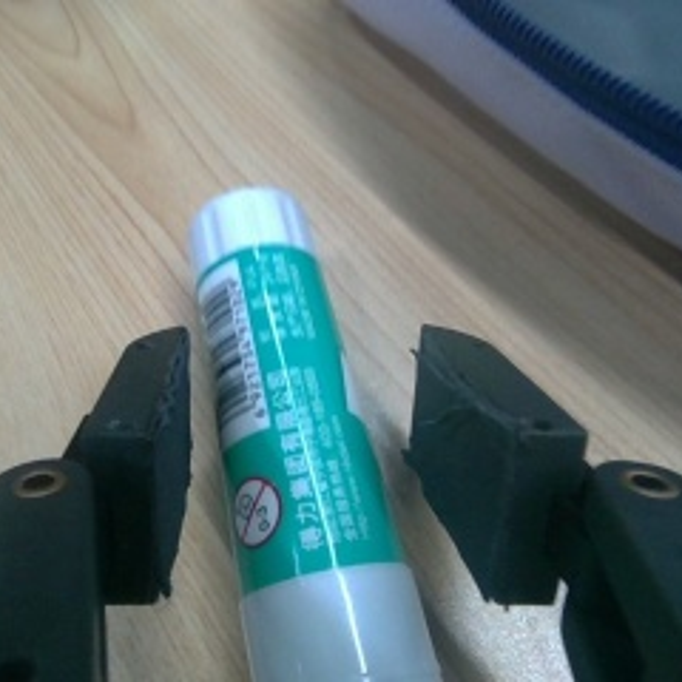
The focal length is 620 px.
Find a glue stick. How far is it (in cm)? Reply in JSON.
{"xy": [331, 603], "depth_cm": 7.1}
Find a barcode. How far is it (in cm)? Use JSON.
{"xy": [242, 419], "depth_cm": 8.6}
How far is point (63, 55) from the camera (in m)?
0.18
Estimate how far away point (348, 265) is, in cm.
13.7
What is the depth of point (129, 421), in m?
0.07
